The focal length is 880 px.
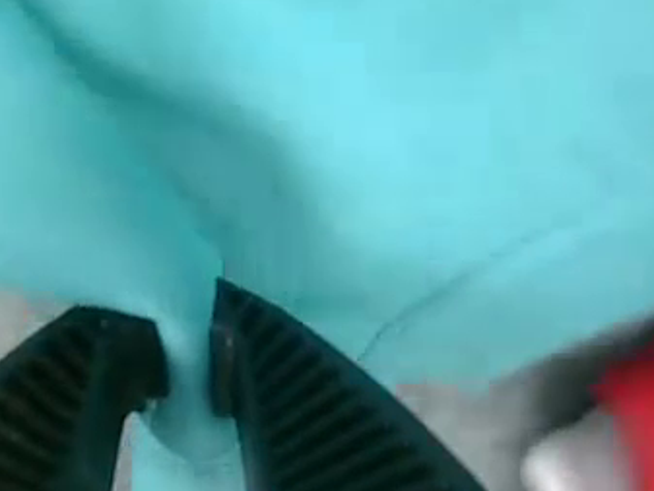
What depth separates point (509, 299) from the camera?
167 mm

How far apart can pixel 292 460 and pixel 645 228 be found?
0.294 ft

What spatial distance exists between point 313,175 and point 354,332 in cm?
3.5

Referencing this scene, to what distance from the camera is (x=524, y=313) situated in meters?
0.169

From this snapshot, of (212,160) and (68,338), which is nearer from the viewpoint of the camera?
(68,338)

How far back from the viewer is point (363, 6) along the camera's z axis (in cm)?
13.8

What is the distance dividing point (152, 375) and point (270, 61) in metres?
0.053

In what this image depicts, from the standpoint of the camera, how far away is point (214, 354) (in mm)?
125

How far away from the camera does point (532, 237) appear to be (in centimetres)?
16.0

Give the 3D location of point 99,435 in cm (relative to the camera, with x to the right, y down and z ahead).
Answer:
(-2.7, 2.2, 10.4)

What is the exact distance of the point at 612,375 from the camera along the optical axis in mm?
166

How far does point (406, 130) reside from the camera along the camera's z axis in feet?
0.487

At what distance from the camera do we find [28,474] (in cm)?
9.2

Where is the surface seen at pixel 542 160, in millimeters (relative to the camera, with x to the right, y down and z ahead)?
(36, -15, 153)

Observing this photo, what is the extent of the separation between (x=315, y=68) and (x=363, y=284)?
4.3 cm

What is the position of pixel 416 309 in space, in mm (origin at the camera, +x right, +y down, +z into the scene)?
(16, 12, 168)

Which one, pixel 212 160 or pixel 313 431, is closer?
pixel 313 431

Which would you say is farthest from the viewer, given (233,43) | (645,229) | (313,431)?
(645,229)

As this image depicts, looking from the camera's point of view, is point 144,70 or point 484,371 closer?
point 144,70

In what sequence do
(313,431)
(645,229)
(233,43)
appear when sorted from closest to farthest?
(313,431) < (233,43) < (645,229)

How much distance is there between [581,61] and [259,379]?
2.96 inches

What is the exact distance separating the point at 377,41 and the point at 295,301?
0.171 ft

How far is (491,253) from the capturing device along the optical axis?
0.161 metres
